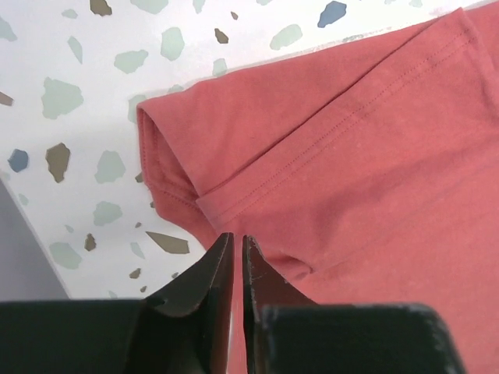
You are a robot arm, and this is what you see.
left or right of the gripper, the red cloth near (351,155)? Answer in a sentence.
In this image, the red cloth near (351,155) sits on the gripper's right.
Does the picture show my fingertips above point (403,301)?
Yes.
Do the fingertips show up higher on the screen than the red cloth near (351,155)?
No.
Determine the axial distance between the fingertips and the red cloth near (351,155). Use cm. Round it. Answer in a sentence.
Measured along the approach axis, the fingertips are short of the red cloth near (351,155) by 7 cm.
